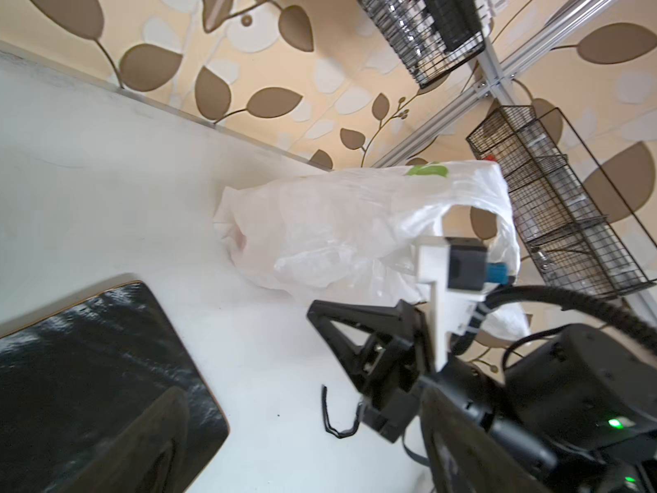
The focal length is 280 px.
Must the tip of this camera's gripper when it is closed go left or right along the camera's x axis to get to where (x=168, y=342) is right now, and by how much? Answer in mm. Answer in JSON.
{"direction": "left", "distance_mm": 173}

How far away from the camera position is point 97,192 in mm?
320

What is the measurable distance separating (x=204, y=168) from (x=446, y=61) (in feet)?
1.298

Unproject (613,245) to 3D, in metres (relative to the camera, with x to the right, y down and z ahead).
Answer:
(0.502, -0.003, 0.535)

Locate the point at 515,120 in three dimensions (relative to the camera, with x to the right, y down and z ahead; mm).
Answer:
(406, -258, 639)

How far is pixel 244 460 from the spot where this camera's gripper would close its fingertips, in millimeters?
314

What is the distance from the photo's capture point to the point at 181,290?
349 mm

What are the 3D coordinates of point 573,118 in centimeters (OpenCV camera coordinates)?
(49.5, -24.4, 60.4)

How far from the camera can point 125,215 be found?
33.3 cm

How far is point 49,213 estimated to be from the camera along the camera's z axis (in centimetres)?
27.7

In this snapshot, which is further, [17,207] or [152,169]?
[152,169]

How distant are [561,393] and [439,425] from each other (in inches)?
5.83

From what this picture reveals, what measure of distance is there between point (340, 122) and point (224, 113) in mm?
274

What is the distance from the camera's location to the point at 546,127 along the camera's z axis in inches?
24.74

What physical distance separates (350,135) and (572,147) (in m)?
0.461

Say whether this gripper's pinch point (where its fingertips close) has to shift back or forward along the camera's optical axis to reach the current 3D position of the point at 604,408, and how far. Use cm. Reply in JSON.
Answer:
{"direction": "forward", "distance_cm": 7.2}

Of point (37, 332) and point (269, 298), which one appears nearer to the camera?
point (37, 332)

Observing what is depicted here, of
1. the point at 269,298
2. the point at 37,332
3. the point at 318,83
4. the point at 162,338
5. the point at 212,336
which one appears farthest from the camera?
the point at 318,83

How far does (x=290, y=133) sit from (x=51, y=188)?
46.1 cm

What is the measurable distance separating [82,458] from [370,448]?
16.14 inches

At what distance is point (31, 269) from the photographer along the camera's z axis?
9.78 inches

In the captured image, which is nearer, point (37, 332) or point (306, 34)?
point (37, 332)

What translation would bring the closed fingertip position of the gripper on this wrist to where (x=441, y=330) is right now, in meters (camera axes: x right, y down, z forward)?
(0.089, 0.006, 0.113)

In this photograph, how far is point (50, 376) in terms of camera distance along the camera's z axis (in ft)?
0.728

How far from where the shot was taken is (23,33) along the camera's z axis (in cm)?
32.5

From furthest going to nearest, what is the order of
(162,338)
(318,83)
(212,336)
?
1. (318,83)
2. (212,336)
3. (162,338)

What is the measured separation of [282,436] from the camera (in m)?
0.372
